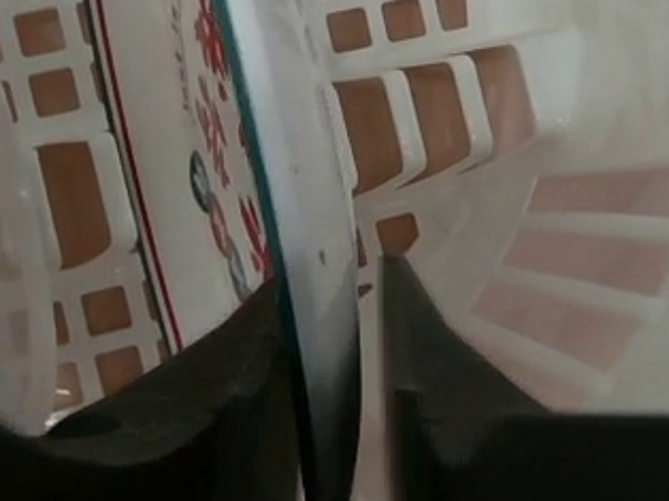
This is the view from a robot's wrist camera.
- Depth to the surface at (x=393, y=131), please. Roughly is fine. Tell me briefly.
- Approximately 270 mm.
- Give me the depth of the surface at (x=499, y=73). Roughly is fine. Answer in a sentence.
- I'd estimate 275 mm.
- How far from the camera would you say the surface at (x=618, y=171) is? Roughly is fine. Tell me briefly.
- Roughly 242 mm from the viewpoint.
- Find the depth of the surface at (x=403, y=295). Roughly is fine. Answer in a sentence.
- Its depth is about 121 mm.
